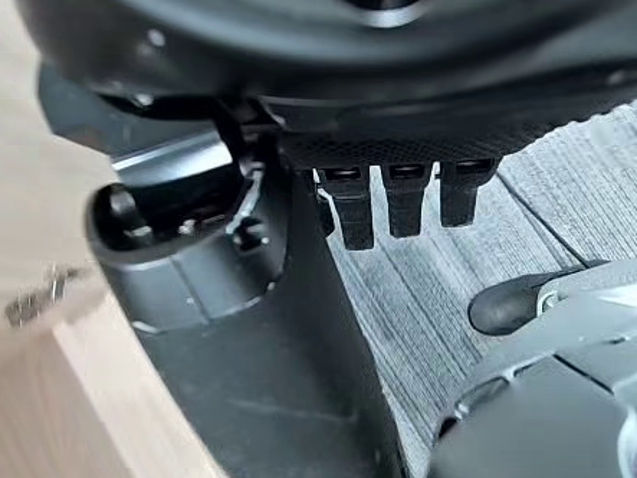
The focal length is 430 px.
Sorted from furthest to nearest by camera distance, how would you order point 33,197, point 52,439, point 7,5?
point 52,439
point 33,197
point 7,5

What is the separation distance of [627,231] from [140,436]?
54.6 cm

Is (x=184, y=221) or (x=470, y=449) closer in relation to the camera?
(x=184, y=221)

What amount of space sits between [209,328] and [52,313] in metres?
0.375

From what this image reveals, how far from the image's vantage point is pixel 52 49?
0.049 m

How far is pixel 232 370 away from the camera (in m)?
0.066

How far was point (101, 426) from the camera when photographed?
0.380 metres

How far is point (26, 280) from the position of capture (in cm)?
32.0

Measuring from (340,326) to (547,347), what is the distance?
7.6cm

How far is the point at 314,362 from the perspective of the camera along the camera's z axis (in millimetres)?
69

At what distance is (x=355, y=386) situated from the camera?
0.080 metres

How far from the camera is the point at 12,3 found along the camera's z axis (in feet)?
0.619

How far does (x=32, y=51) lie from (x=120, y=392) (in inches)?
11.57

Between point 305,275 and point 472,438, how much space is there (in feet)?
0.203

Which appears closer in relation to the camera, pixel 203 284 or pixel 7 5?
pixel 203 284

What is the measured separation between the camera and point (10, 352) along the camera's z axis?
1.251ft

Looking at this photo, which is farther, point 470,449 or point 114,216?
point 470,449

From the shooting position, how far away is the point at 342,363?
0.247 feet

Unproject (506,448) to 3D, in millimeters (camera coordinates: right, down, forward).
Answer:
(40, 44, 85)

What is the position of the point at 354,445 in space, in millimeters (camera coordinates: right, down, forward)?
(7, 41, 82)

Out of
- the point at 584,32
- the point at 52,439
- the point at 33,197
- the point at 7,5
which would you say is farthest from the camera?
the point at 52,439

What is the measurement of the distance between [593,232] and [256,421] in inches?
20.31

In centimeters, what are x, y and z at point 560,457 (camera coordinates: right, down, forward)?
(4.6, 4.2, 7.5)
